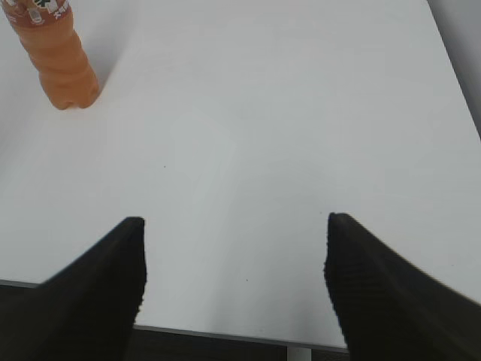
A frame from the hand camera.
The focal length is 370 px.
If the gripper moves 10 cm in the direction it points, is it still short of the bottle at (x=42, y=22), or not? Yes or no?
Yes

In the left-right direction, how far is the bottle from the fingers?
Left 16.6 cm

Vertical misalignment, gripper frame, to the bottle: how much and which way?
Up 5.3 cm

